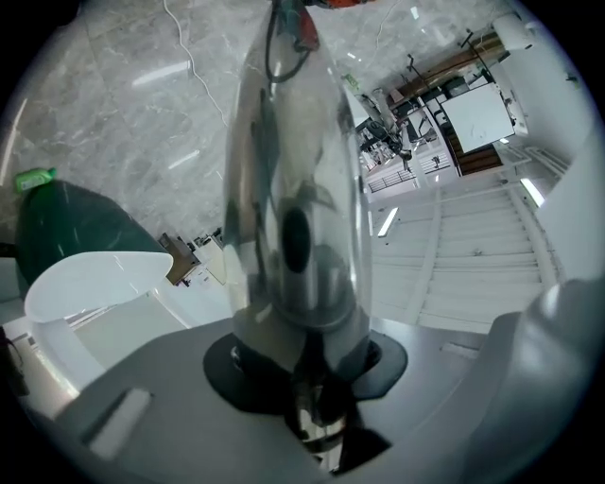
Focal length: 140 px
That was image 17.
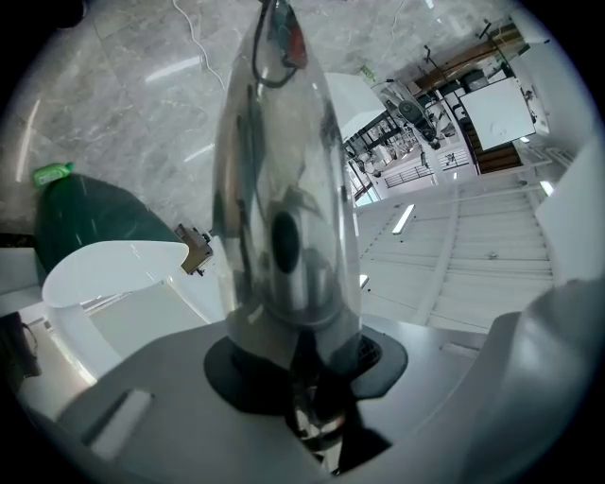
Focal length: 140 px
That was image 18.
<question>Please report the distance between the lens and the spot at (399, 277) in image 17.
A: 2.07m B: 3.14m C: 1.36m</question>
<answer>A: 2.07m</answer>
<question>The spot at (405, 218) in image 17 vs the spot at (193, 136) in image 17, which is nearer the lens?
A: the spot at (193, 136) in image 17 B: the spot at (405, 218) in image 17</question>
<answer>A: the spot at (193, 136) in image 17</answer>
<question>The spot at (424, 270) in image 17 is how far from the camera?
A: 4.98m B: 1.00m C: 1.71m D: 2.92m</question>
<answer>C: 1.71m</answer>
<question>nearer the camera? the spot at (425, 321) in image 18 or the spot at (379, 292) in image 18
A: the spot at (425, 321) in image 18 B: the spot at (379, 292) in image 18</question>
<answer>A: the spot at (425, 321) in image 18</answer>
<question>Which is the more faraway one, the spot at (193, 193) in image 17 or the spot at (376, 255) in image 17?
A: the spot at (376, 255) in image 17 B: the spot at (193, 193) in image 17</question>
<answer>A: the spot at (376, 255) in image 17</answer>
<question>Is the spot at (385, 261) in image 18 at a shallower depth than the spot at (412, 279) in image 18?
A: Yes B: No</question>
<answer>B: No</answer>
